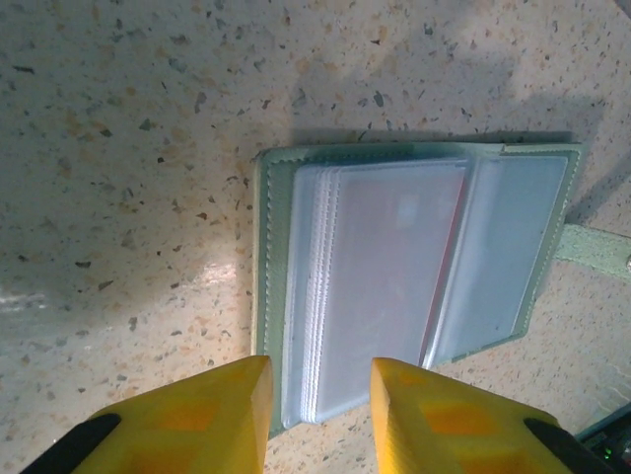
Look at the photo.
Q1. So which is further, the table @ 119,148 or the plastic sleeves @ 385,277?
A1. The plastic sleeves

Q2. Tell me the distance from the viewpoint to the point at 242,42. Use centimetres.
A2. 9.3 cm

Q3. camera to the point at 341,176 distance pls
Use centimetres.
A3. 10.6 cm

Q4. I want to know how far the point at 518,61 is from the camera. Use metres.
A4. 0.141 m

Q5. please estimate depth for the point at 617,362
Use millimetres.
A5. 335 mm

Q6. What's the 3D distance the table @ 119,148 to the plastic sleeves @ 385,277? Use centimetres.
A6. 8.8 cm

